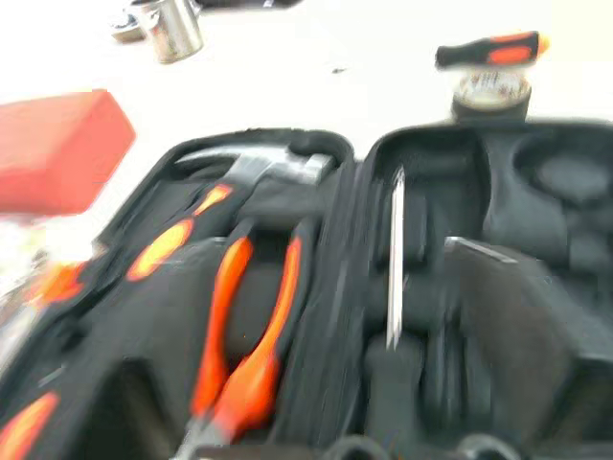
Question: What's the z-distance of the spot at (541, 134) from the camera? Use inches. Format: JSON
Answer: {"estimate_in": 8.1}

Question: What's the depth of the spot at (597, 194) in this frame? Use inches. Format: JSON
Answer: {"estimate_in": 7.1}

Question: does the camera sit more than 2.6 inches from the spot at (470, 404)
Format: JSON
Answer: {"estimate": true}

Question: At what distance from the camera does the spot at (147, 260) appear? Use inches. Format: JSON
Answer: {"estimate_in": 7.7}

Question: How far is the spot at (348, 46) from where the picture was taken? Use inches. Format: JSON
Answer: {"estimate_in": 15.2}

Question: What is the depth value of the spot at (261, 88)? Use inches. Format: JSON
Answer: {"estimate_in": 14.4}

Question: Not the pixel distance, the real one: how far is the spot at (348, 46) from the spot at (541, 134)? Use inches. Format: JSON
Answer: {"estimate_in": 9.6}

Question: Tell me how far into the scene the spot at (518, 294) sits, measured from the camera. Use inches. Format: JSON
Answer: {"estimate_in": 2.8}

